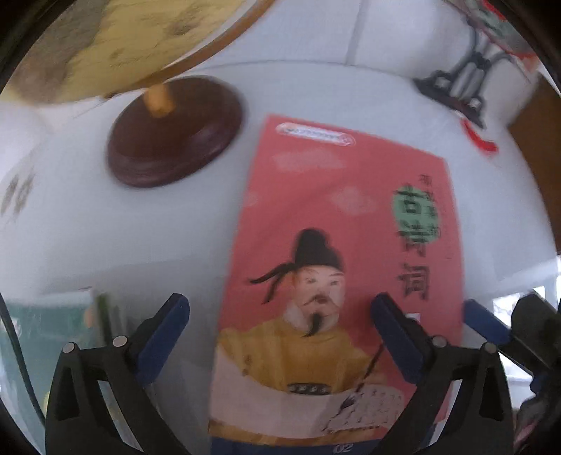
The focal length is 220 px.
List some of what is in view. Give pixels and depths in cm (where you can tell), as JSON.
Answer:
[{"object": "white table", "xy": [87, 228]}, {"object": "red book", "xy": [333, 228], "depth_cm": 12.4}]

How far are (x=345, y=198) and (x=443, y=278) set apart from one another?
0.09 m

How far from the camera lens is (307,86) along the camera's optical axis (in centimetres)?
19.2

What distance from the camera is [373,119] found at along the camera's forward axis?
179 mm

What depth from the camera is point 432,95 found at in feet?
0.68

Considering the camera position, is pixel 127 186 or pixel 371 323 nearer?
pixel 371 323

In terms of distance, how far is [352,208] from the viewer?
0.424ft

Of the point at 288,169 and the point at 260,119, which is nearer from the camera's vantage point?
the point at 288,169

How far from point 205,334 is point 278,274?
56mm

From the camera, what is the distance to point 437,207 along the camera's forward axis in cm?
13.5

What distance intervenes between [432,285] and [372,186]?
80 mm

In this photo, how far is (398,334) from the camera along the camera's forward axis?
7.6cm

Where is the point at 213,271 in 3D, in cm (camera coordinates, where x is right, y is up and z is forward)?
(-3.9, -2.3, 12.4)

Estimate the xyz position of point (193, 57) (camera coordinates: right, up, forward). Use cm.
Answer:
(-5.9, 12.1, 10.2)

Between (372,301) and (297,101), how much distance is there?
0.18 m

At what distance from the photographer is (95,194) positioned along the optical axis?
13.8 cm

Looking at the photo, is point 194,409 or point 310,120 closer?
point 194,409

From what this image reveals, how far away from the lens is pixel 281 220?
12.3cm
